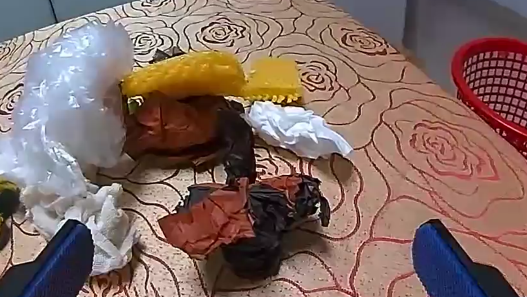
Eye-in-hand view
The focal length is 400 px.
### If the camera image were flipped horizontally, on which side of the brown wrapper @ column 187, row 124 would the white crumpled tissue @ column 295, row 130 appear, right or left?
Left.

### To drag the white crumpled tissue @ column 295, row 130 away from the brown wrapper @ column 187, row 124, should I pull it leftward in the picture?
No.

